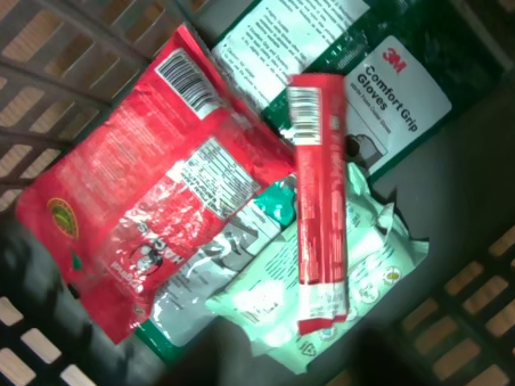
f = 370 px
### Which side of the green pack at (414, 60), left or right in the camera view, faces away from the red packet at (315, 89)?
right

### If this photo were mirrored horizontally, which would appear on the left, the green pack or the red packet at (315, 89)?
the green pack

